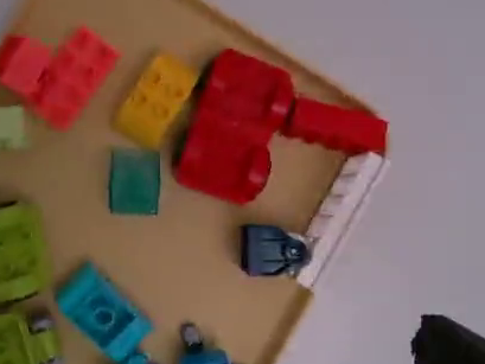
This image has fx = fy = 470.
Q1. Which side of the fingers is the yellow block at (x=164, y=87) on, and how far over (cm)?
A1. 2 cm left

